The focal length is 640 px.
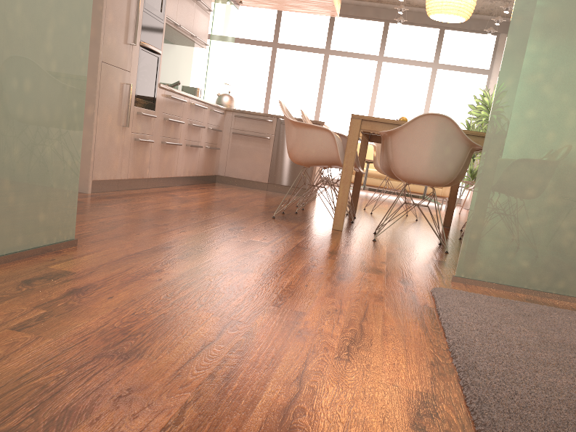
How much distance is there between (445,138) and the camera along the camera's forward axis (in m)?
4.20

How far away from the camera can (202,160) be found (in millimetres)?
7264

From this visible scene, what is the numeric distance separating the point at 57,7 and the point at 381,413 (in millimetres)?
1758

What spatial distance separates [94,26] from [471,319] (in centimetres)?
337

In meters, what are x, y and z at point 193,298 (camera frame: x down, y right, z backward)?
(0.26, -0.30, -2.01)

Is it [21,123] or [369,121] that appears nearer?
[21,123]

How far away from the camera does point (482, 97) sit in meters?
10.9

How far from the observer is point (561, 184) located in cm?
304

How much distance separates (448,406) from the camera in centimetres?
138

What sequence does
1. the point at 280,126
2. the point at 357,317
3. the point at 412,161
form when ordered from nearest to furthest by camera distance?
the point at 357,317 → the point at 412,161 → the point at 280,126

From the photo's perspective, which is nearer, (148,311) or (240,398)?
(240,398)

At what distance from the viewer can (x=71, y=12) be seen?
235 cm

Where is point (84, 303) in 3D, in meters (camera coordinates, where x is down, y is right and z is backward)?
(0.24, -0.57, -1.76)

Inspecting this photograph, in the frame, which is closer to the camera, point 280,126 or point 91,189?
point 91,189

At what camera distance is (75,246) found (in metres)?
2.56

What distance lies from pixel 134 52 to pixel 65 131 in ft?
9.22

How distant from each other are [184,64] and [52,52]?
6.30m

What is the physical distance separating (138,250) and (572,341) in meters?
1.70

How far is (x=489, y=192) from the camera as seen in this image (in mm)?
3088

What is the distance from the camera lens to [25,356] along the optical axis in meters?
1.29

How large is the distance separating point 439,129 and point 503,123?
113cm

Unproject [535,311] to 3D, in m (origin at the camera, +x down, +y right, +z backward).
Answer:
(0.38, 0.99, -2.56)

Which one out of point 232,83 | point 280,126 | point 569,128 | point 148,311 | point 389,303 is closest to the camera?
point 148,311
